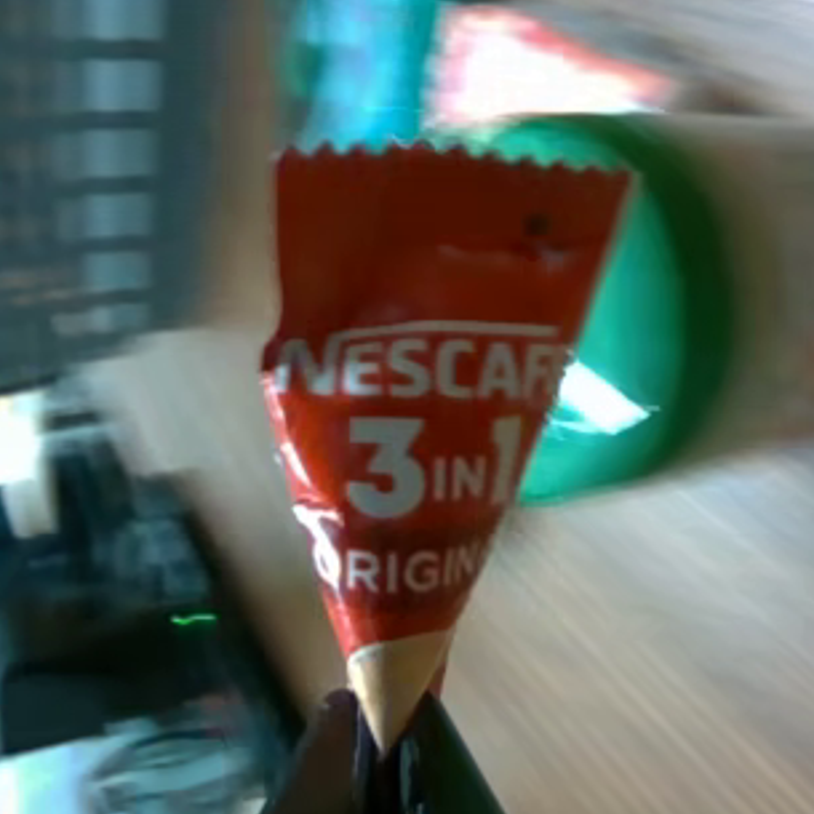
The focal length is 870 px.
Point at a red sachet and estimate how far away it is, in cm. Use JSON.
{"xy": [441, 244], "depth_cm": 6.5}
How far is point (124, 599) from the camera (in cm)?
53.0
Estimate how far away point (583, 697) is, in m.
0.29
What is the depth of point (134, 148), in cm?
44.8
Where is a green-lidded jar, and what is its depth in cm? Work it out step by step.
Pixel: (785, 294)
Edges: (716, 118), (753, 444)
Apparent span = sqrt((753 - 716)^2 + (444 - 118)^2) = 328 px
Actual span: about 5.5 cm
Distance from the camera = focal length * actual span / apparent span = 870 * 5.5 / 328 = 14.6 cm
